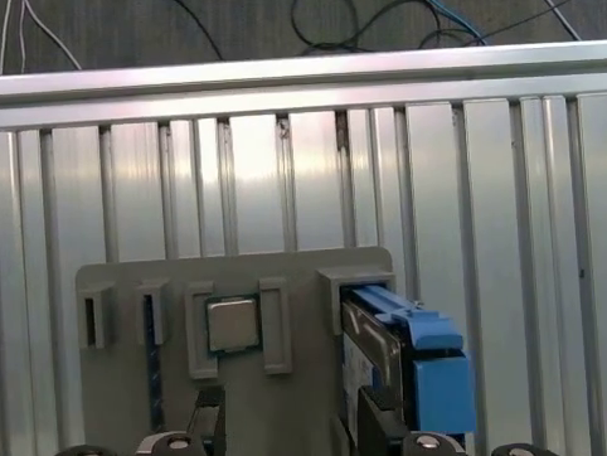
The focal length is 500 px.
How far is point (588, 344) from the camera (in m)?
0.34
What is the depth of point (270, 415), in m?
0.32
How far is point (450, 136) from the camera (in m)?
0.34
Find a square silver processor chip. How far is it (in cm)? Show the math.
Pixel: (232, 316)
Edges: (230, 299), (235, 351)
Size in the image = sqrt((235 - 230)^2 + (351 - 299)^2) = 52 px
Actual size ≈ 3.3 cm
Distance from the camera = focal length * actual size / size in the image = 500 * 3.3 / 52 = 31.7 cm
